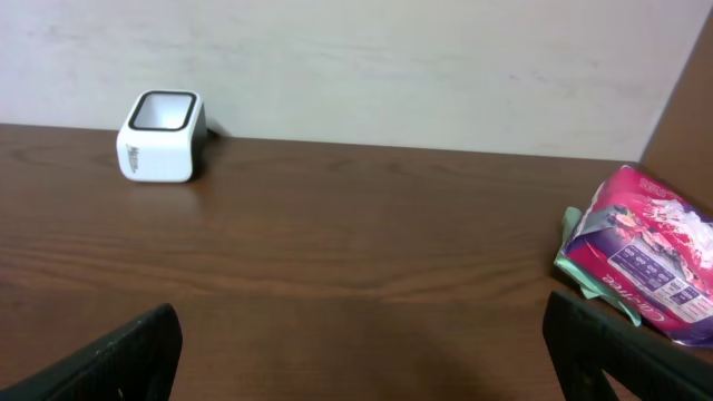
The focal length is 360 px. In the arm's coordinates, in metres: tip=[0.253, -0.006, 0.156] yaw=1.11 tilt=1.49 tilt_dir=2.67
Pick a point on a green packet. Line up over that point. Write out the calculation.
Green packet: pixel (595, 289)
Where the gripper would land: below the image
Error right in the image: about 0.230 m
Error up in the image: about 0.181 m
Image right, in the arm's axes = (cos(yaw), sin(yaw)) = (cos(1.11), sin(1.11)) = (0.445, 0.896)
Image up, in the arm's axes = (-sin(yaw), cos(yaw)) = (-0.896, 0.445)
Move = error right * image right + error up * image up = 0.230 * (0.445, 0.896) + 0.181 * (-0.896, 0.445) = (-0.060, 0.287) m
Goal = tip + move = (0.253, -0.006) + (-0.060, 0.287) = (0.193, 0.281) m
Length of the move = sqrt((-0.060)^2 + 0.287^2) = 0.293 m
Lined up before the move (within 0.02 m)? 0.293 >= 0.02, so no
